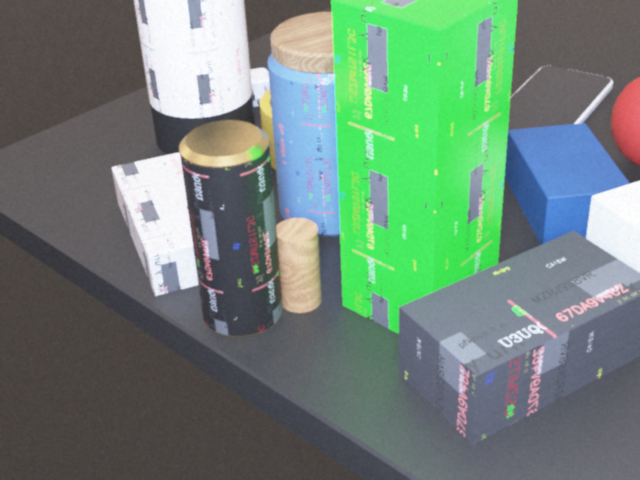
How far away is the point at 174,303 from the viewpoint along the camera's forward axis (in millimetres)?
661

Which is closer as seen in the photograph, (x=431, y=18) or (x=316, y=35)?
(x=431, y=18)

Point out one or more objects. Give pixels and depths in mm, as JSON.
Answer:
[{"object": "phone", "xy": [556, 98], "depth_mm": 871}, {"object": "can", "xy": [233, 226], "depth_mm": 574}]

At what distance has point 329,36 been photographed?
0.659 m

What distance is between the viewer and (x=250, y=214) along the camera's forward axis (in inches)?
22.60

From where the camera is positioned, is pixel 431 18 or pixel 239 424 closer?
pixel 431 18

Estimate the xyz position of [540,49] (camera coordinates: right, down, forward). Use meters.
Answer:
(0.223, -0.192, 0.981)

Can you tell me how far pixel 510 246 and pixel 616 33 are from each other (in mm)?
413

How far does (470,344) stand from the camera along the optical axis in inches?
20.96

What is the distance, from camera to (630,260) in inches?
25.07

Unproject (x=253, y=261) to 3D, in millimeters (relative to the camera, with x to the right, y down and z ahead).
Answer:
(-41, 13, 593)

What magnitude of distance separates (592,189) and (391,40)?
23.4 centimetres

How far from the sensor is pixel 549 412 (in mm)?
561

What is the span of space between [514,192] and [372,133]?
0.232 meters

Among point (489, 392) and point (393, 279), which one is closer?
point (489, 392)

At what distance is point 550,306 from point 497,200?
0.267ft

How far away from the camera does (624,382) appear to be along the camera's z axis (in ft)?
1.898

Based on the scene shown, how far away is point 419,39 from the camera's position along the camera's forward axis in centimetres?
50.1
